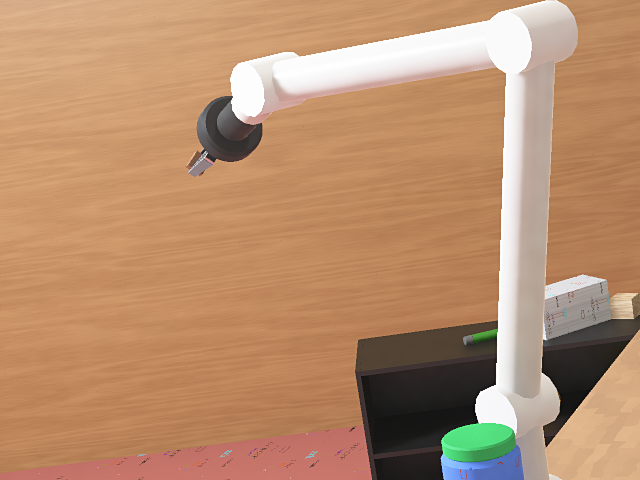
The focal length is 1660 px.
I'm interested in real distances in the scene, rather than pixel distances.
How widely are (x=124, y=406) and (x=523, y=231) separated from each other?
3.287 m

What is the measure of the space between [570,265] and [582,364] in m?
1.740

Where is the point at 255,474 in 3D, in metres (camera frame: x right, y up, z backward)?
(-0.176, -0.640, -4.537)

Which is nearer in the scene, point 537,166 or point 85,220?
point 537,166

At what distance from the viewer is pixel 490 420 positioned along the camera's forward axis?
5.739ft

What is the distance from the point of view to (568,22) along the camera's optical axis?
5.240ft

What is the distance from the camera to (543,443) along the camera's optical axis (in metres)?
1.759

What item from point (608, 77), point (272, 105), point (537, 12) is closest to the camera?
point (537, 12)

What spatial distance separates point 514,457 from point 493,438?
27 millimetres

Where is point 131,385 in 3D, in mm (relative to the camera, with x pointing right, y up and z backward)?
(-545, -421, -4803)

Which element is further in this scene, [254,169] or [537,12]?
[254,169]

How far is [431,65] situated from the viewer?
5.480ft

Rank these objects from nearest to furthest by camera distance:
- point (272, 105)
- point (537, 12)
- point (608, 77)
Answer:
point (537, 12), point (272, 105), point (608, 77)

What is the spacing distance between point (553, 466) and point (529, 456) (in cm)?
18.0

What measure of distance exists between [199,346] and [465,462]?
3.190m

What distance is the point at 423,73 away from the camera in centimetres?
168.6

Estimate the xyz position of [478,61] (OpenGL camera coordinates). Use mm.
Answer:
(156, 176, -1634)

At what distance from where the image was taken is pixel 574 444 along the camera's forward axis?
1.976m

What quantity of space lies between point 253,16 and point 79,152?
623mm

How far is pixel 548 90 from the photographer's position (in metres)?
1.611

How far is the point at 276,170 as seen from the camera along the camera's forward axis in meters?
4.640

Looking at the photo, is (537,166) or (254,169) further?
(254,169)

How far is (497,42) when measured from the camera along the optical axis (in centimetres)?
159.9
